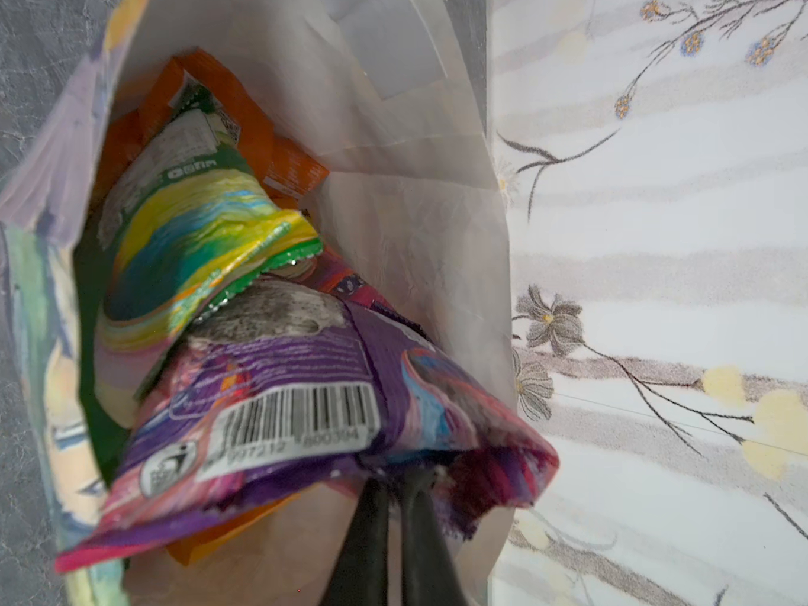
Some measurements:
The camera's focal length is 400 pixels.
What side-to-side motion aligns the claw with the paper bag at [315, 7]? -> Left: 1.1 inches
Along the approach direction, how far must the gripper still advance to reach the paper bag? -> 4.4 inches
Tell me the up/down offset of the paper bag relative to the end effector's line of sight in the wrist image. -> Up: 4.0 inches
